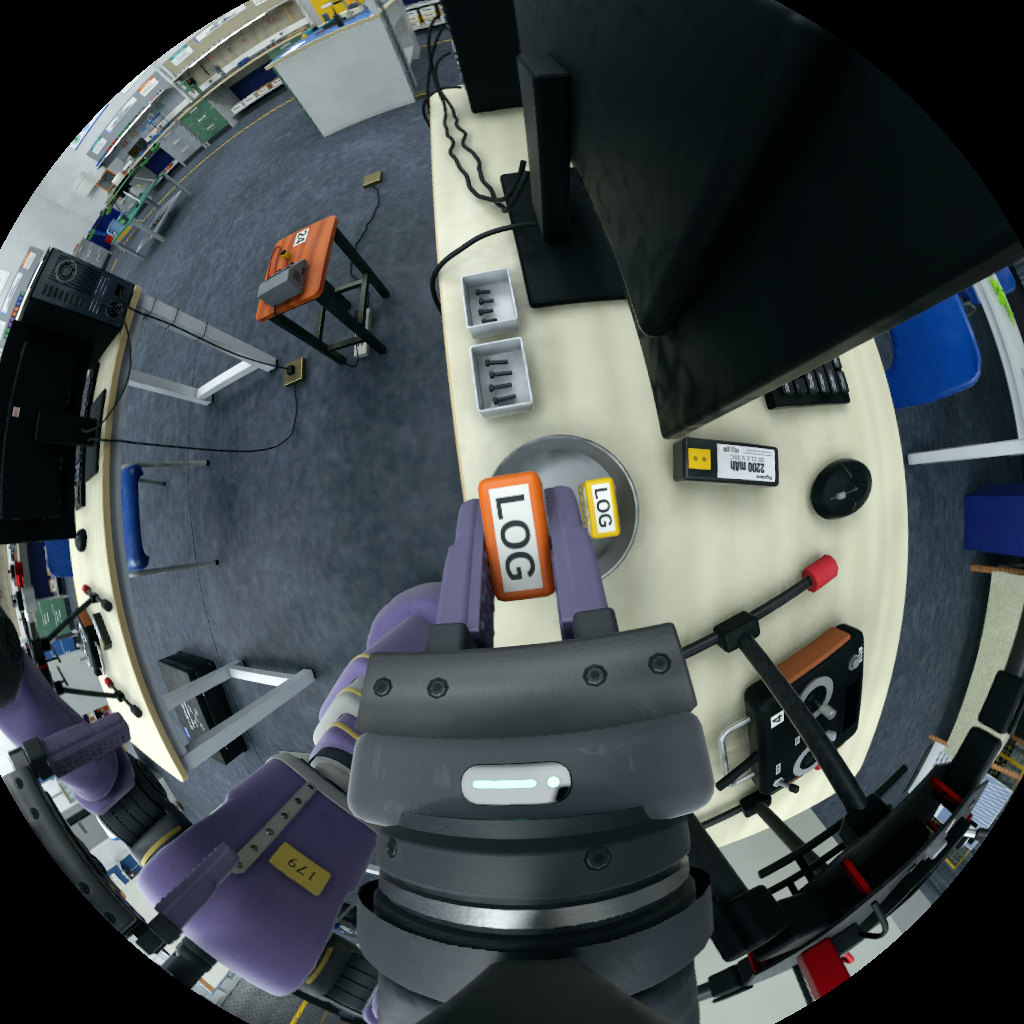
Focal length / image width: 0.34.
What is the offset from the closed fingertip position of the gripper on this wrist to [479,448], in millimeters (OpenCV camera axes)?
(-31, -54, 166)

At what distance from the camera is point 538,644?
0.068 m

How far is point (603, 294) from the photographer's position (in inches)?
10.63

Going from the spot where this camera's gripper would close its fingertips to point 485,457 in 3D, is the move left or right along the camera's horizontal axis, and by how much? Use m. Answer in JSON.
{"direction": "left", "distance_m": 0.025}

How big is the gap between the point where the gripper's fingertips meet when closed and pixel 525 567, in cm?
3.1

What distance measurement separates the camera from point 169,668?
3.459 feet

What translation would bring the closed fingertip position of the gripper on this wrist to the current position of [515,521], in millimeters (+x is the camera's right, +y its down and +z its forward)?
(-2, 4, -26)

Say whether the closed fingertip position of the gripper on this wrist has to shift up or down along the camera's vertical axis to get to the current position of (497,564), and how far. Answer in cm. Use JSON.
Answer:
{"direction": "down", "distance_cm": 1.7}

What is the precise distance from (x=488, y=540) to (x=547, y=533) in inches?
0.72

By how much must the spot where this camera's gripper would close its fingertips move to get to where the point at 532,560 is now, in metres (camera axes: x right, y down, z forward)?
(0.004, 0.016, -0.026)

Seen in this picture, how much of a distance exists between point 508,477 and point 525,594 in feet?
0.120

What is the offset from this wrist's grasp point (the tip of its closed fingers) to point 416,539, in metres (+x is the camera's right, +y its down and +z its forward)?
(-0.309, 0.089, 0.952)

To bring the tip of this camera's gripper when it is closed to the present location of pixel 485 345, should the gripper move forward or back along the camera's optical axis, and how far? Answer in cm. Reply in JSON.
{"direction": "forward", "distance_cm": 14.1}

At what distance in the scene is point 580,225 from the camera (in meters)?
0.269

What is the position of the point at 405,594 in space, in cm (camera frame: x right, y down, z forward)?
(-30.6, 23.7, 94.6)

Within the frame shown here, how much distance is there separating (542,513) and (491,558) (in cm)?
2.1

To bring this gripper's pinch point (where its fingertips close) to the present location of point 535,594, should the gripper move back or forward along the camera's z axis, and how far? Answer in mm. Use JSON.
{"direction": "back", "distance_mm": 25}

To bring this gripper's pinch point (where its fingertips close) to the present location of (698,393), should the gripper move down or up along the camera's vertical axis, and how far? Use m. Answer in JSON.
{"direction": "up", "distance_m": 0.059}

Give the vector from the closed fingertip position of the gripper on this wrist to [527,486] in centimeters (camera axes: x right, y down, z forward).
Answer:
(0.2, -0.7, -2.6)

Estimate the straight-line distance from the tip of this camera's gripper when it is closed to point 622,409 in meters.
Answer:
0.200
